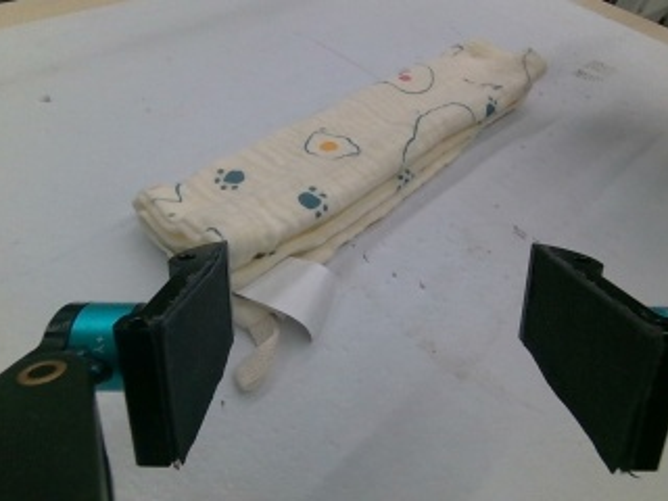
Estimate depth: the loose cream strap. 179 mm
How far away does the white label sit from the point where this was shot? 189 mm
